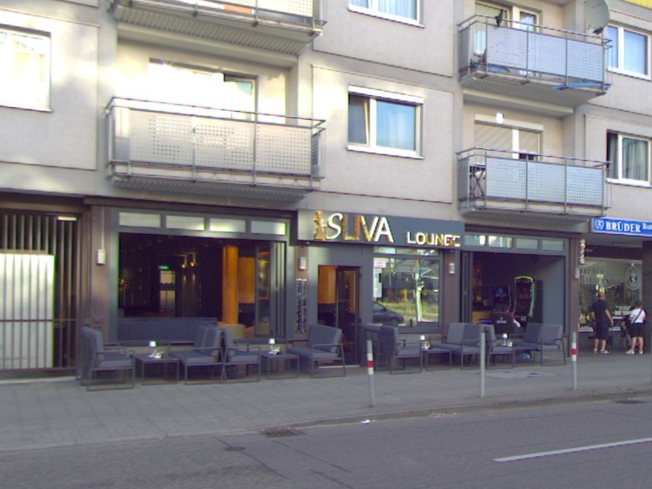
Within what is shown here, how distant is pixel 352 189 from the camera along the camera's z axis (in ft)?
49.3

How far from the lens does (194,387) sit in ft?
38.4

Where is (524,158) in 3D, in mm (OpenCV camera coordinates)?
(4518, -1892, 15947)

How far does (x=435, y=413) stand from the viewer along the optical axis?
9744 millimetres

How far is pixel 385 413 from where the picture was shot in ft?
32.3

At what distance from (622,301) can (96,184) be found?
16.6m

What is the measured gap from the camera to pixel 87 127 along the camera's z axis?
1293 centimetres

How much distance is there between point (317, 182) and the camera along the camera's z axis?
579 inches

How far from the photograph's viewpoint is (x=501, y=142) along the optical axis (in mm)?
17546

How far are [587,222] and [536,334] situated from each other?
3432 millimetres

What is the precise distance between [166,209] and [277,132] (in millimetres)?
2511

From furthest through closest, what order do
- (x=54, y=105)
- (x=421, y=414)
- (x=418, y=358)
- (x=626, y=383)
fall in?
(x=418, y=358)
(x=54, y=105)
(x=626, y=383)
(x=421, y=414)

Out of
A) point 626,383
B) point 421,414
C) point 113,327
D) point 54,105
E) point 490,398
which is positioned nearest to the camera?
point 421,414

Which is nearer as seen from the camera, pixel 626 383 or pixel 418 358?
pixel 626 383

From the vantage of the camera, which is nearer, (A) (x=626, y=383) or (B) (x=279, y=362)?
(A) (x=626, y=383)

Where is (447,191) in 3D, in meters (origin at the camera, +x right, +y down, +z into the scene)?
(2.77, -1.16, 16.02)

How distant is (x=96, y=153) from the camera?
1300 centimetres

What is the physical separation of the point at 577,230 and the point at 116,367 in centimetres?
1206

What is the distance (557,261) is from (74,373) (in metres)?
11.7

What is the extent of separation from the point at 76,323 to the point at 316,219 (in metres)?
4.89

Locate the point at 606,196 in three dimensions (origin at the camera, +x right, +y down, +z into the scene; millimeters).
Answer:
(7332, -1201, 18028)

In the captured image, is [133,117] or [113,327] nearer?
[133,117]

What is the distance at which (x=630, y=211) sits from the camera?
18.4 m
